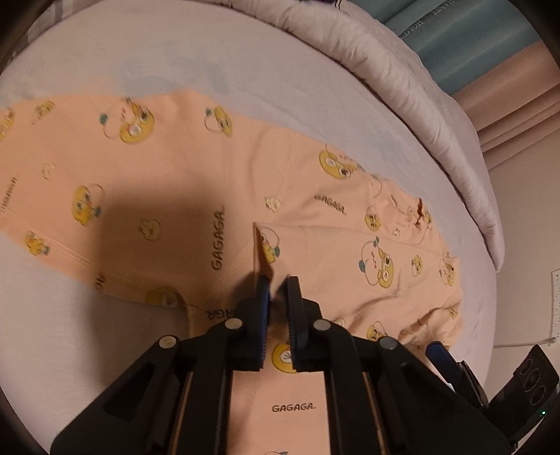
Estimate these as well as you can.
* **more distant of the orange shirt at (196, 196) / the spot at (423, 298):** The spot at (423, 298).
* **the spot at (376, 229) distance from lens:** 17.7 cm.
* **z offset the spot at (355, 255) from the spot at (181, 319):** 5.0 cm.
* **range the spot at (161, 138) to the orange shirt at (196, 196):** 4.4 cm.
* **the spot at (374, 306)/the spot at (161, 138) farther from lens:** The spot at (374, 306).
